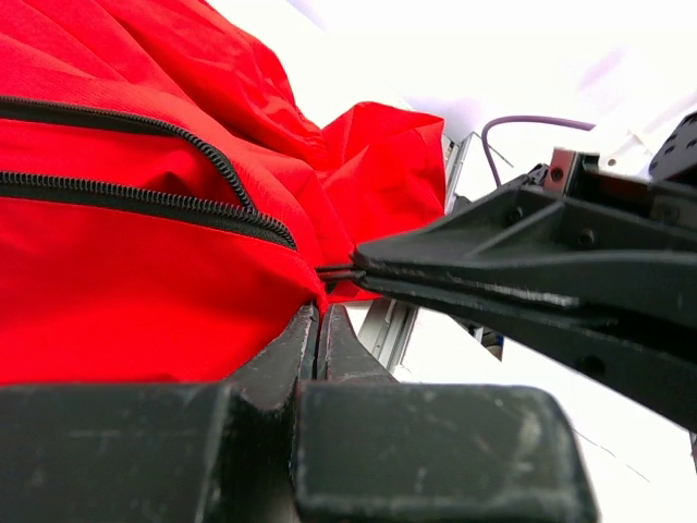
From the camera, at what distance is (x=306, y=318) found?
0.126 m

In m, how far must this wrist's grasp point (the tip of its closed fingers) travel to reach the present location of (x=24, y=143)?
0.122

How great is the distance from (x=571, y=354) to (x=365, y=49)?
651 millimetres

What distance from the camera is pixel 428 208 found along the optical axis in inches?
16.98

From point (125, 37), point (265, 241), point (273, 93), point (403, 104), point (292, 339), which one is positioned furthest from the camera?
point (403, 104)

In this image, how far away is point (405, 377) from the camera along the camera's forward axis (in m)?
0.378

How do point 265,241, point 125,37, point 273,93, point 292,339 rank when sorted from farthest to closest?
point 273,93 → point 125,37 → point 265,241 → point 292,339

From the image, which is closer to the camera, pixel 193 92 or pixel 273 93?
pixel 193 92

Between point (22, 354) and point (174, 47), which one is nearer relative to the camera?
point (22, 354)

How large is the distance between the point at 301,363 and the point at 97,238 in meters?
0.089

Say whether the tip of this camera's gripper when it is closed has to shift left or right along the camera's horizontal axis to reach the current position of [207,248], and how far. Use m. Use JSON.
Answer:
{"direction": "left", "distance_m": 0.038}

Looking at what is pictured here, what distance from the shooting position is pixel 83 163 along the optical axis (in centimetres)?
15.0

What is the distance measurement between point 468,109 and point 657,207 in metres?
0.602

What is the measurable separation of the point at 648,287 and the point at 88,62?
0.272 m

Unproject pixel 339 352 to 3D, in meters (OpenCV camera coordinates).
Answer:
(0.000, 0.020, 0.098)

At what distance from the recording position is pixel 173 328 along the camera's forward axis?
0.151 m

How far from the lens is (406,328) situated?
412 millimetres

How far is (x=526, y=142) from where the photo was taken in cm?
69.8

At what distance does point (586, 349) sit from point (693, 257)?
0.039 m

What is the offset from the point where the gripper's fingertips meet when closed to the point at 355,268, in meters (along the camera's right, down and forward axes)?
(0.011, -0.016, 0.004)

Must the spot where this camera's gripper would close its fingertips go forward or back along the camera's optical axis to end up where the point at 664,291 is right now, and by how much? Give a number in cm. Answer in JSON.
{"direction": "back", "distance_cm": 3.2}

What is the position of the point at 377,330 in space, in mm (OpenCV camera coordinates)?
(34, 59, 390)

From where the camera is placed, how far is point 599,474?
0.459 m

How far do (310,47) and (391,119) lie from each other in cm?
25.1

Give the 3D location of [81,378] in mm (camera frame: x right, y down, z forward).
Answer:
(-92, 40, 151)

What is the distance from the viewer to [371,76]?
2.118 feet

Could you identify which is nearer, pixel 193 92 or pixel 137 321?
pixel 137 321
